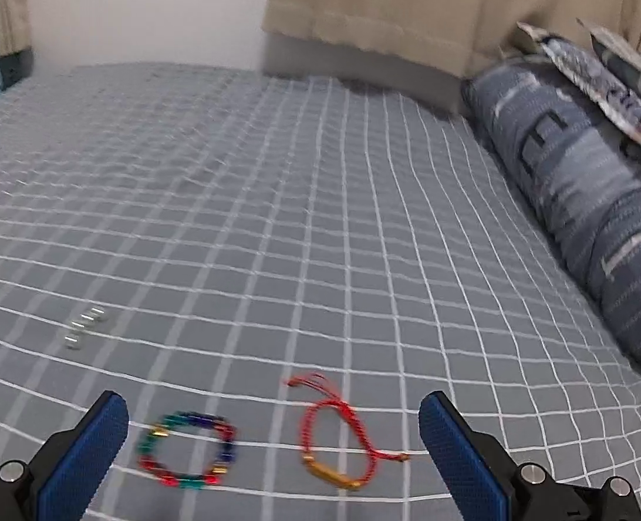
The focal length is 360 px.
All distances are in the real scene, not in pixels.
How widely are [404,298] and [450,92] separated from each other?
0.855 meters

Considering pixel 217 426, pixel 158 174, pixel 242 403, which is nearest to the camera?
pixel 217 426

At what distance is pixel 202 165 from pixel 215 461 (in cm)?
46.4

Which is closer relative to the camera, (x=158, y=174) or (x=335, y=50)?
(x=158, y=174)

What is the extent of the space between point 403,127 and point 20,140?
879mm

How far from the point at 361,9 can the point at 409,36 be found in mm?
132

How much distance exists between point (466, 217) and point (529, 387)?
351 millimetres

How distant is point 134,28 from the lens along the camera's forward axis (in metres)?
0.824

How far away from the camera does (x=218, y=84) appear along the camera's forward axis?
0.839 meters

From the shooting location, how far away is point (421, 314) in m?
0.375

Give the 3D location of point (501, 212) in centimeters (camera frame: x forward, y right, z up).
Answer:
(65.3, 35.9, 10.0)

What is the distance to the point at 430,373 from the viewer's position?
30.8cm

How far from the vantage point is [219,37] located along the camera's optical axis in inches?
34.40

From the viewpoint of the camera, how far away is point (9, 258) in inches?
11.90

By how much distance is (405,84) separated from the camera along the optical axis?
0.962 m

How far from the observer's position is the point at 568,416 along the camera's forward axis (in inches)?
11.13

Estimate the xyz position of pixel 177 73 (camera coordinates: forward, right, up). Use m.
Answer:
(0.850, -0.374, 0.528)

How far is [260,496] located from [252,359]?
0.115m

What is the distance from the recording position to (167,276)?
34.1 cm

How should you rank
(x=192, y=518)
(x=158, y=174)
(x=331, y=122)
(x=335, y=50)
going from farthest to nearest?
1. (x=335, y=50)
2. (x=331, y=122)
3. (x=158, y=174)
4. (x=192, y=518)

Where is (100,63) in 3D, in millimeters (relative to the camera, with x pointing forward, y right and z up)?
(876, -670, 658)

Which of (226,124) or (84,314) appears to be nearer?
(84,314)

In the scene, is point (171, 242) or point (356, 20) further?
point (356, 20)
